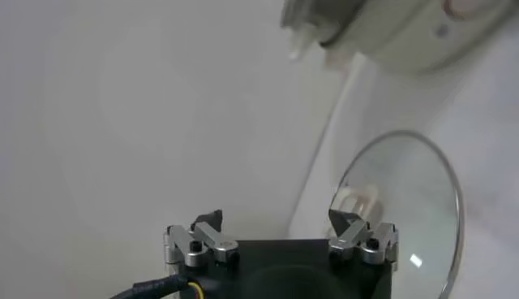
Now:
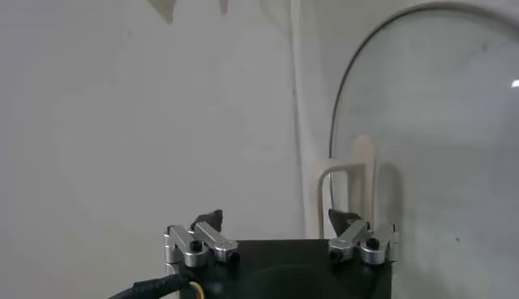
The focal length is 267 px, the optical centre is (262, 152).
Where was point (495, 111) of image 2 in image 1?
[436, 204]
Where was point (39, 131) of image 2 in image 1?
[135, 63]
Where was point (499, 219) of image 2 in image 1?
[418, 245]
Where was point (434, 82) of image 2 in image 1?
[421, 177]
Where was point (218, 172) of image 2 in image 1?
[251, 149]
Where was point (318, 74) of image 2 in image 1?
[357, 121]
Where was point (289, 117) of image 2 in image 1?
[319, 132]
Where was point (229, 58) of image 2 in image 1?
[296, 71]
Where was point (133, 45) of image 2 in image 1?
[232, 30]
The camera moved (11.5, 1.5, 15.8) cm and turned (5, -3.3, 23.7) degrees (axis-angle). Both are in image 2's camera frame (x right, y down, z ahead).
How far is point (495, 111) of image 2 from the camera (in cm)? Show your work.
Match in image 1: (436, 204)
Lens distortion: small
With the camera's turn undone = (436, 204) rotated by (-5, 3.3, -23.7) degrees = (472, 148)
Parallax in y = 148 − 111 = 37 px
Pixels from centre = 148 − 152 = -4 px
Depth = (focal length × move down − pixels from centre × move ahead) ÷ parallax = (267 × 1.5 − (-4) × 15.8) ÷ 37 = (400.5 − (-63.2)) ÷ 37 = 463.7 ÷ 37 = 12.5 cm
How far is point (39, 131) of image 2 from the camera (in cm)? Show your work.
Match in image 1: (135, 63)
Lens distortion: small
With the camera's turn undone = (135, 63) rotated by (-5, 3.3, -23.7) degrees = (136, 142)
Parallax in x = 136 − 39 = 97 px
Pixels from centre = 136 − 262 = -126 px
Depth = (focal length × move right − pixels from centre × move ahead) ÷ parallax = (267 × 11.5 − (-126) × 15.8) ÷ 97 = (3070.5 − (-1990.8)) ÷ 97 = 5061.3 ÷ 97 = 52.2 cm
